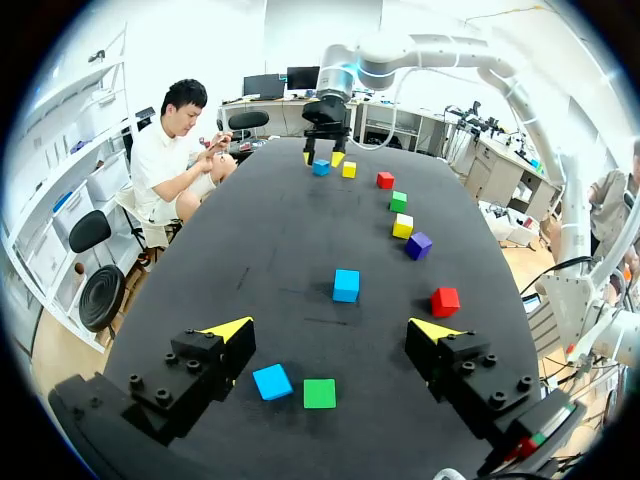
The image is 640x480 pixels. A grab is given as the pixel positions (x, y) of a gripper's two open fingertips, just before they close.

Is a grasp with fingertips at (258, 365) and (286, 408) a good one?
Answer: Yes

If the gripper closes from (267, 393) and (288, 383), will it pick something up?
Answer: No

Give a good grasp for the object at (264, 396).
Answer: [[271, 364], [278, 405]]

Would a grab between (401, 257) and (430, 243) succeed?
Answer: Yes

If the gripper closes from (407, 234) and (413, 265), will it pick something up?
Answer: No

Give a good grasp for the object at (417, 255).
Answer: [[406, 239], [426, 262]]

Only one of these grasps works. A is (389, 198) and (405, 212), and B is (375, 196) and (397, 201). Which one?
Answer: A

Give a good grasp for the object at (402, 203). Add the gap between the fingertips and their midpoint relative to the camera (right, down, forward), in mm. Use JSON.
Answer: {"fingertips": [[385, 202], [408, 208]], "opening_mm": 50, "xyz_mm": [142, -83, 424]}

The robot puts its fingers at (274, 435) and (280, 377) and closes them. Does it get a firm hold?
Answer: No

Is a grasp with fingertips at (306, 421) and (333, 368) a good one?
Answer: Yes

